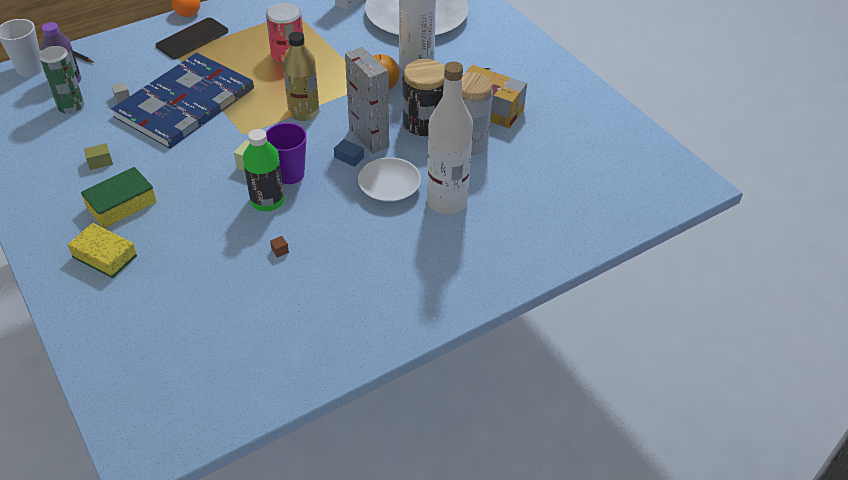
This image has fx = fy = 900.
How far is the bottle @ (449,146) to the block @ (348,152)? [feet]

0.9 feet.

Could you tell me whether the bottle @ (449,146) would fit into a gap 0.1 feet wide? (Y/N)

N.

